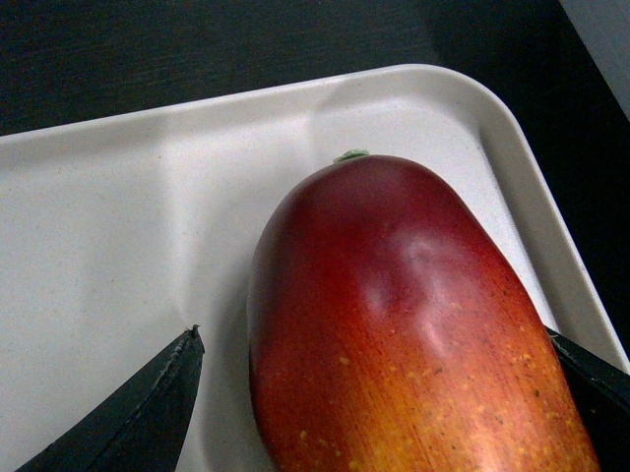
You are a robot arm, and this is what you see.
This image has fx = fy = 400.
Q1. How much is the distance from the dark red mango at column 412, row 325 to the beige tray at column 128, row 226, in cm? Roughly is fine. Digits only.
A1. 10

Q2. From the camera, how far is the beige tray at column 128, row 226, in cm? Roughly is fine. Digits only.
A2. 13

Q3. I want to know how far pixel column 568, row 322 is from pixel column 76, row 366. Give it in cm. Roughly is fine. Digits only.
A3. 14

